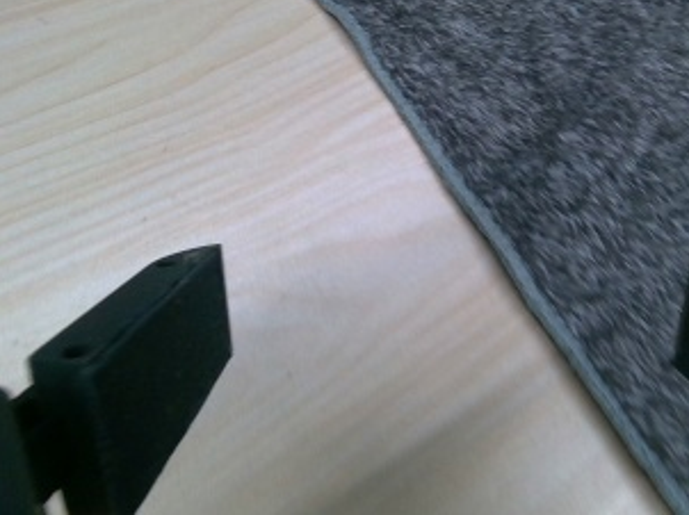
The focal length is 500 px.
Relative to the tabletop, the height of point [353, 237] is 0 millimeters.
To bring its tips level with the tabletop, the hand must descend 42 millimeters.
